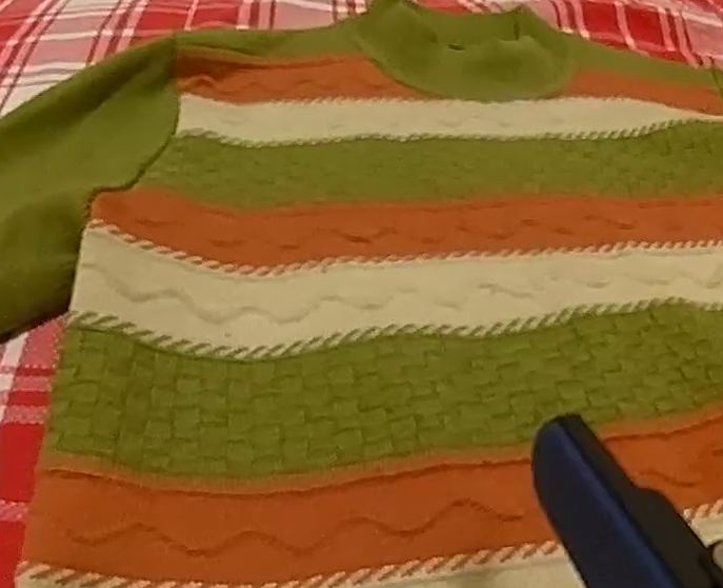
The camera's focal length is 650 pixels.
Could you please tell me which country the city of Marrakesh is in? Marrakesh is in Morocco.
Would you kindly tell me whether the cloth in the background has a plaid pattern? Yes, it does.
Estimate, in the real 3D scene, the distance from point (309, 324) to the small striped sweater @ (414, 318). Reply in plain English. It comes to 0.037 m.
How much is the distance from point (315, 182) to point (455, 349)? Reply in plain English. Looks like 0.104 m.
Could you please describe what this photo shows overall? A knitted sweater with green, orange and cream stripes is laid out flat on a red and white plaid cloth. Its collar is at the top and a plain green sleeve extends to the left. Part of a dark gripper reaches in from the lower right.
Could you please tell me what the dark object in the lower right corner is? It appears to be a finger of the gripper holding the camera.
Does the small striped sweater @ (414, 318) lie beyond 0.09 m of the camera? Yes.
